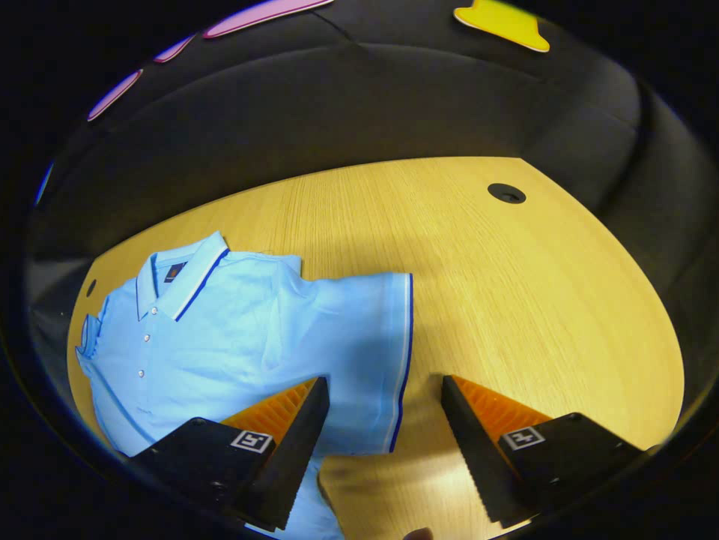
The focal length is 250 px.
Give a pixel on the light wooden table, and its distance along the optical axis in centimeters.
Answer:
[500, 285], 16.5 centimeters

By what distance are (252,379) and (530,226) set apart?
12.00 inches

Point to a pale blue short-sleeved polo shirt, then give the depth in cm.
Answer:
(238, 337), 17.5 cm

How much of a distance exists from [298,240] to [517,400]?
0.240 meters

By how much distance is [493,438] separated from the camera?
0.059 m

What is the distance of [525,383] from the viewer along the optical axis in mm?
110

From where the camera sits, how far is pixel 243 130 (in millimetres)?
249

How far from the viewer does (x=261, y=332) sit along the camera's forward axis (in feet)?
0.575

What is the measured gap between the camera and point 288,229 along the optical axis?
0.824 feet

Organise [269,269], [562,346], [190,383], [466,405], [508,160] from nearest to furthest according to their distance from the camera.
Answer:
[466,405] < [562,346] < [190,383] < [269,269] < [508,160]

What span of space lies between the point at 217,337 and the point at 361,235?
17.1 centimetres

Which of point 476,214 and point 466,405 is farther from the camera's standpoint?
point 476,214

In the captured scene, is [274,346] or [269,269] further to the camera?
[269,269]

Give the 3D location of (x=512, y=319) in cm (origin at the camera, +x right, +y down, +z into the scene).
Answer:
(10.8, 3.9, 14.3)

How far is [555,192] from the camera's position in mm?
249

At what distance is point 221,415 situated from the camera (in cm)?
12.4

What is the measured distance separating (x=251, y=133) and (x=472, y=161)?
34.1 centimetres

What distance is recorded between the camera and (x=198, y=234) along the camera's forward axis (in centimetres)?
29.3

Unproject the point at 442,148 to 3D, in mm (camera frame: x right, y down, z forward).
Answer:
(130, -227, 330)
